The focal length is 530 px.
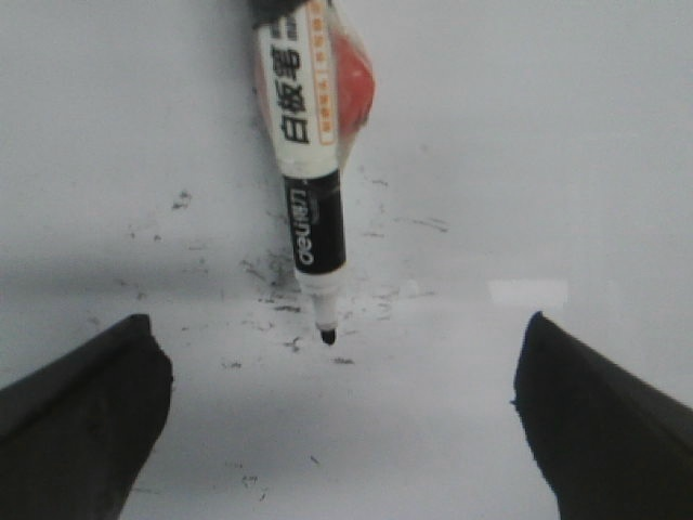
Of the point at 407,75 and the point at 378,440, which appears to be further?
the point at 378,440

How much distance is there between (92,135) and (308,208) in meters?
0.066

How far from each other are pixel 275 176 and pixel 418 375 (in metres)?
0.095

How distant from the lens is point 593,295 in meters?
0.181

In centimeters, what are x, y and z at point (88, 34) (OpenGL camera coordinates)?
(-6.5, 5.0, -13.4)

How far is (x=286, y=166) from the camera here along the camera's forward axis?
129mm

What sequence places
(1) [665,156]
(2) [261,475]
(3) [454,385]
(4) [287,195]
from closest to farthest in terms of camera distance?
(4) [287,195] → (1) [665,156] → (3) [454,385] → (2) [261,475]

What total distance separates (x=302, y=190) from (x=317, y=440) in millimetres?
129

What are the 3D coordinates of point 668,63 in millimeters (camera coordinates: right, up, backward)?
(84, 45, -140)

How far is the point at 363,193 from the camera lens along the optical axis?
0.521 ft

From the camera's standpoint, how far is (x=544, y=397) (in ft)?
0.315

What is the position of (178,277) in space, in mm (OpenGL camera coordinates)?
(-55, -14, -174)

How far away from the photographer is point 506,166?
0.154m

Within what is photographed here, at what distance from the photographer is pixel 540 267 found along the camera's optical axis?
174mm

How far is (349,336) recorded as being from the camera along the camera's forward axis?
0.189m

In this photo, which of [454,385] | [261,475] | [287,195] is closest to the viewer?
[287,195]

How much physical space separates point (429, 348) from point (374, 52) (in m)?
0.106

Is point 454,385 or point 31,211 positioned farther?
point 454,385

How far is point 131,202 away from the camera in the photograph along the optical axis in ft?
0.522

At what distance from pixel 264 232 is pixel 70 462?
0.098m

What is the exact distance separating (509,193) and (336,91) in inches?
2.53

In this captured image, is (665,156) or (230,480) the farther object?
(230,480)

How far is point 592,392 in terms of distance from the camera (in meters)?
0.081
